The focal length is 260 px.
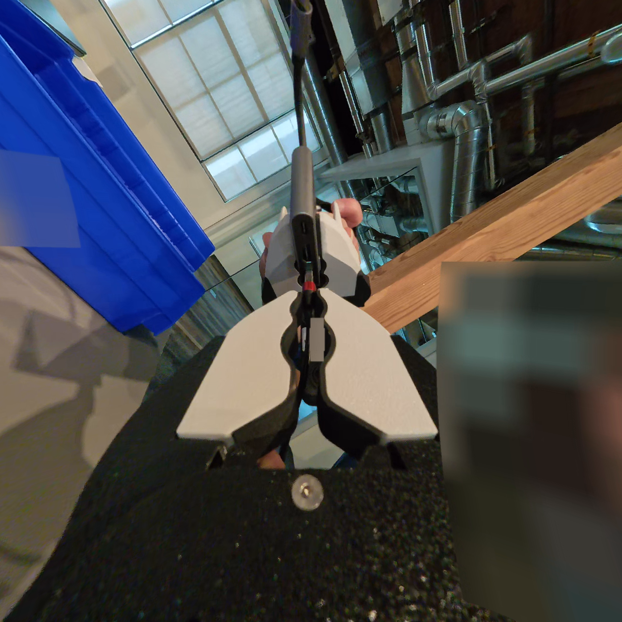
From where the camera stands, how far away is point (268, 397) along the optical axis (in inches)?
2.80

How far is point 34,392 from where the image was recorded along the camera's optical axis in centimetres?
17.2

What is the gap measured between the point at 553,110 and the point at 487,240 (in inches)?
71.56

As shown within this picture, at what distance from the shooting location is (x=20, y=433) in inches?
6.02

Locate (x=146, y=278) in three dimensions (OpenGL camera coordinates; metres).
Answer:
(-0.159, 0.031, -0.252)

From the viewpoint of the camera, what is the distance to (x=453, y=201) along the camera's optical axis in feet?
7.020

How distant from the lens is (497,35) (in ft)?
6.894

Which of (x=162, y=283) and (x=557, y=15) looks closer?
(x=162, y=283)

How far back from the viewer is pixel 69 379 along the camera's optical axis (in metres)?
0.198

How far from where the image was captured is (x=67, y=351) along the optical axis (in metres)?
0.209

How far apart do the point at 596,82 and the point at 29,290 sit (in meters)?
2.714

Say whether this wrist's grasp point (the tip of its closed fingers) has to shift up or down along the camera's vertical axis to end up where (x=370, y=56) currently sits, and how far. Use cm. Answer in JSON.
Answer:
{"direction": "up", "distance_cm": 257.9}

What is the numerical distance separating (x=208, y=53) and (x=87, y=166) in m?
5.454

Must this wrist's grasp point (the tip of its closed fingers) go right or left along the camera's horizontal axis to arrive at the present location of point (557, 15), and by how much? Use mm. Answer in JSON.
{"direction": "right", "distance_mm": 1661}

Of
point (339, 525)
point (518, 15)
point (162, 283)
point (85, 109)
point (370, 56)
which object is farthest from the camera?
point (370, 56)

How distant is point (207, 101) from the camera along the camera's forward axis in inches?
163.31

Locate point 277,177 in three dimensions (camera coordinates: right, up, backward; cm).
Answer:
(-61.5, 244.5, -478.6)

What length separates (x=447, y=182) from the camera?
7.483 ft

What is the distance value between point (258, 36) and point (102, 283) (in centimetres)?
562.2

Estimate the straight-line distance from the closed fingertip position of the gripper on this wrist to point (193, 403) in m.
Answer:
0.087

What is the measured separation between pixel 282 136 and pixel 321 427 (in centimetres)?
552.0

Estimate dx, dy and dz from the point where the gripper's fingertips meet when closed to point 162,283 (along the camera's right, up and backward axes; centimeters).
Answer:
(-14.5, 1.7, -11.3)

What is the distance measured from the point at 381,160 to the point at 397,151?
0.583 ft

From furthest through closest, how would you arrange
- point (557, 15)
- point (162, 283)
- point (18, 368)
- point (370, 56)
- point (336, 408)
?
point (370, 56)
point (557, 15)
point (162, 283)
point (18, 368)
point (336, 408)

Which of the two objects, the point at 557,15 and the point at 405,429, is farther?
the point at 557,15

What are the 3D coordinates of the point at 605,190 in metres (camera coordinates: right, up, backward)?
(1.019, 0.419, -0.903)

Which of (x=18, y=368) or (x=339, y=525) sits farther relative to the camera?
(x=18, y=368)
